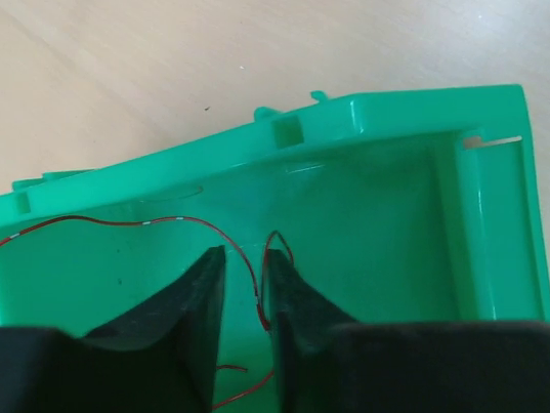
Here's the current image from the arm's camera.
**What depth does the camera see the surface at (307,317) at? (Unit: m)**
Estimated at 0.083 m.

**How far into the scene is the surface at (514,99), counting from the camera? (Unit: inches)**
About 4.0 in from the camera.

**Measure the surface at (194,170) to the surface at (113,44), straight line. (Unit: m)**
That's roughly 0.124 m.

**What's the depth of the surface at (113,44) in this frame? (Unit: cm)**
Roughly 19.0 cm.

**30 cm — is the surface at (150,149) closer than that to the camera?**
yes

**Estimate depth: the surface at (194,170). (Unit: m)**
Close to 0.104 m.

